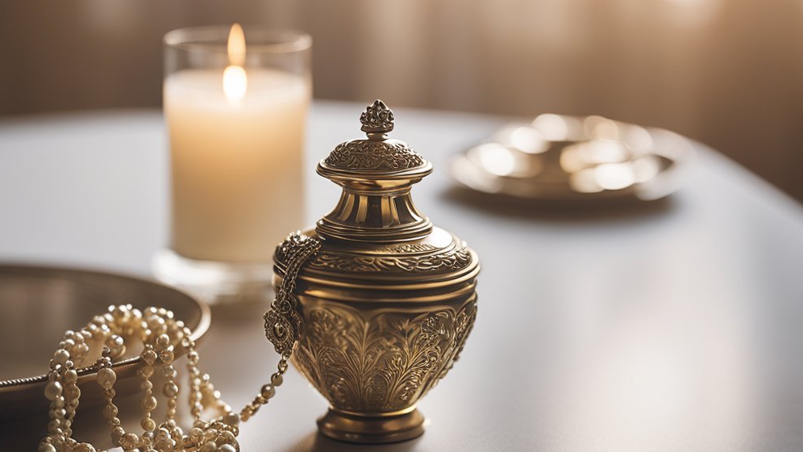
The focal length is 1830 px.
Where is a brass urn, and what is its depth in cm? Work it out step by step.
Pixel: (375, 292)
Edge pixels: (368, 440), (377, 101)
Size in the image = sqrt((377 - 368)^2 + (440 - 101)^2) = 339 px
Real size ≈ 12.8 cm
Distance = focal length * real size / size in the image = 1830 * 12.8 / 339 = 69.1 cm
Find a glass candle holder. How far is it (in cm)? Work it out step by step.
Pixel: (232, 155)
Edge pixels: (218, 302), (244, 29)
Size in the image = sqrt((244 - 218)^2 + (302 - 29)^2) = 274 px
Real size ≈ 13.6 cm
Distance = focal length * real size / size in the image = 1830 * 13.6 / 274 = 90.8 cm
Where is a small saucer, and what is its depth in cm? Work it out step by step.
Pixel: (575, 161)
Edge pixels: (451, 163), (690, 155)
Size in the image = sqrt((690 - 451)^2 + (163 - 155)^2) = 239 px
Real size ≈ 15.5 cm
Distance = focal length * real size / size in the image = 1830 * 15.5 / 239 = 118.7 cm
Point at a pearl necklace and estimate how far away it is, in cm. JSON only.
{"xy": [167, 436], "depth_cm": 69.9}
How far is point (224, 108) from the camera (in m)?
0.896
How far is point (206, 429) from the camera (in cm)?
70.8
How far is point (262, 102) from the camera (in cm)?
90.1
